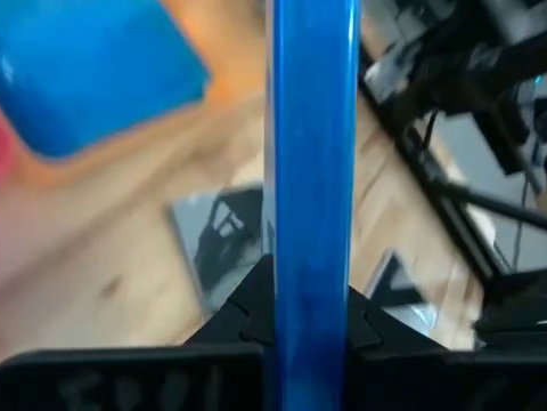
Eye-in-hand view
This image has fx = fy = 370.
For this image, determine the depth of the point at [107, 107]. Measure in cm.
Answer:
27.2
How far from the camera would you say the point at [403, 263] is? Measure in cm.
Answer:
53.3
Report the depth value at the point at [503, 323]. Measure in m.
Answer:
0.203
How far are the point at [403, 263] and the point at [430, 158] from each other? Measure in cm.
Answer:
20.6
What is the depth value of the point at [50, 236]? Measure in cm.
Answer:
25.3
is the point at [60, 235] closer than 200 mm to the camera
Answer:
no
